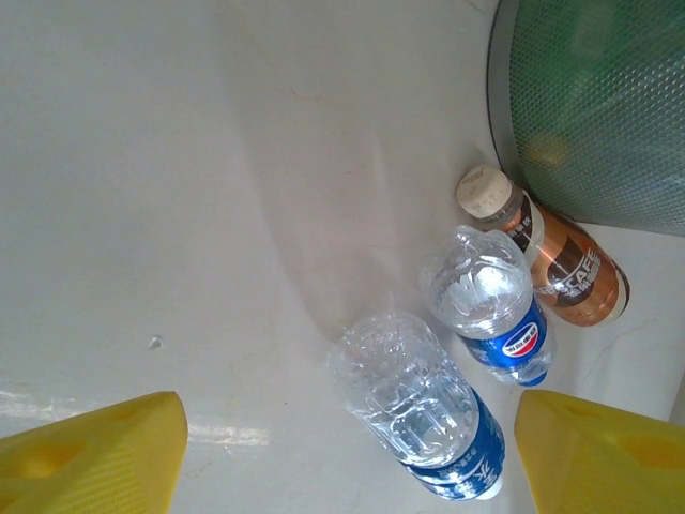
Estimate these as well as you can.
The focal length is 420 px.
1. please estimate depth for the spot at (386, 459)
Answer in mm. Reply in plain English.
About 286 millimeters from the camera.
2. What distance is there between the brown-labelled bottle seen at (563, 267) and the spot at (429, 260)? Answer in mm. Reply in plain English.
That's roughly 94 millimeters.
3. Where along the depth axis is the spot at (340, 436), counting from the camera? Answer in mm. Reply in plain English.
The depth is 259 millimeters.
4. Which is farther away in this picture, the spot at (130, 120) or the brown-labelled bottle seen at (563, 267)? Reply in plain English.
Looks like the brown-labelled bottle seen at (563, 267).
5. Estimate depth: the spot at (429, 260). Answer in mm. Reply in plain English.
I'd estimate 272 millimeters.
6. What is the true 3D distance from the spot at (130, 120) to the spot at (374, 85)? Answer in mm. Reply in plain English.
roughly 128 millimeters
7. Check which of the spot at (24, 272) and the spot at (374, 85) is farther from the camera. Reply in plain English.
My answer is the spot at (374, 85).
